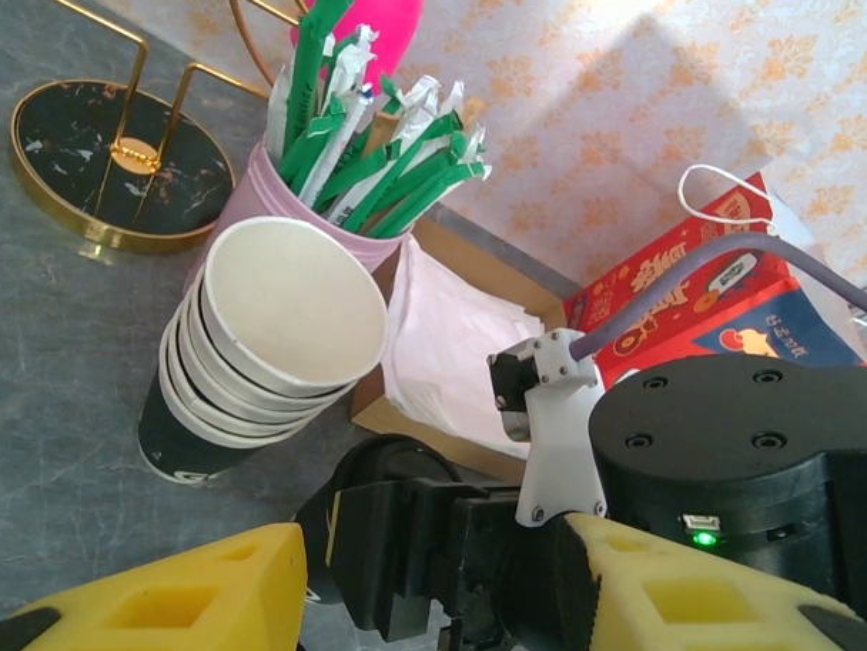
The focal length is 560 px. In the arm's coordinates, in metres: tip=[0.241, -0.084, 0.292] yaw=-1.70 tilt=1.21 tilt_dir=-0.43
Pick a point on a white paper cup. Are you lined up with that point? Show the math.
White paper cup: at (294, 311)
Going straight down, the gripper lands: below the picture
Error right in the picture ≈ 0.024 m
Error up in the picture ≈ 0.171 m
Picture right, in the arm's axes = (cos(yaw), sin(yaw)) = (cos(-1.70), sin(-1.70)) = (-0.129, -0.992)
Picture up, in the arm's axes = (-sin(yaw), cos(yaw)) = (0.992, -0.129)
Move = error right * picture right + error up * picture up = 0.024 * (-0.129, -0.992) + 0.171 * (0.992, -0.129) = (0.167, -0.046) m
Goal = tip + move = (0.241, -0.084) + (0.167, -0.046) = (0.408, -0.130) m
Length of the move = sqrt(0.167^2 + (-0.046)^2) = 0.173 m
Lined up (within 0.02 m)? 0.173 >= 0.02, so no
